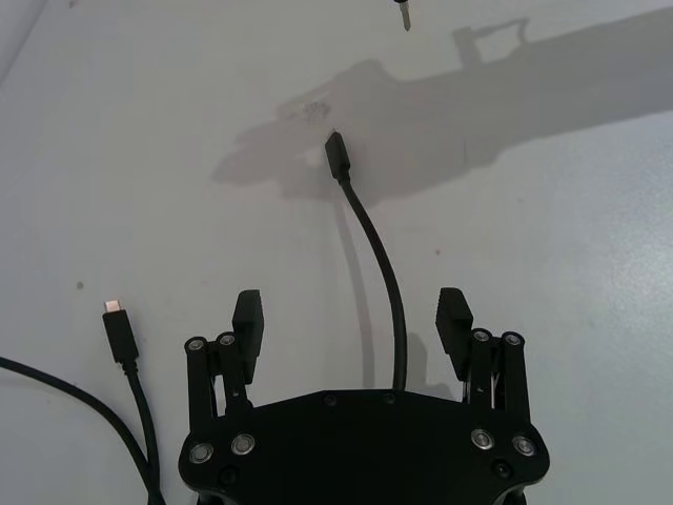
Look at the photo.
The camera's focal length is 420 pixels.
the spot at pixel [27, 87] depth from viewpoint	15.3in
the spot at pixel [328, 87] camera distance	11.9in
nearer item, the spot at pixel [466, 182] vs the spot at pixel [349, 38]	the spot at pixel [466, 182]
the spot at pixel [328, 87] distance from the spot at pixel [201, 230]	5.4in
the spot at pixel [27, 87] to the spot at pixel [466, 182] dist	16.3in
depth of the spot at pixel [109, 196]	12.4in
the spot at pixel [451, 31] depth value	11.3in
